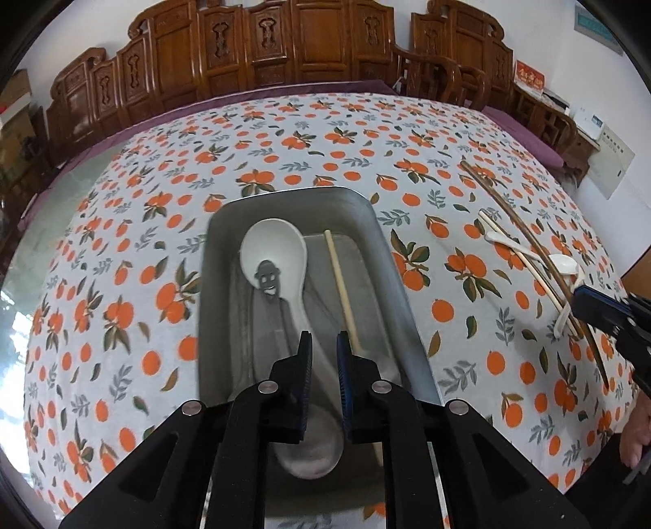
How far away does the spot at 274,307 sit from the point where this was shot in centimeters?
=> Somewhere near 19.0 cm.
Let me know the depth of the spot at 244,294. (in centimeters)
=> That's 19.5 cm.
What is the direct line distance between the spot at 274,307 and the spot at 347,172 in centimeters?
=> Roughly 19.4 cm.
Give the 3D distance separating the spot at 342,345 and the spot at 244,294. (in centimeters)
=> Best guess: 11.4 cm.
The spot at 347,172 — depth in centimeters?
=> Around 28.9 cm.
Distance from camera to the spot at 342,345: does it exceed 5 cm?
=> Yes.
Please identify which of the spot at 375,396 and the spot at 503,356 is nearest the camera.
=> Closer: the spot at 375,396
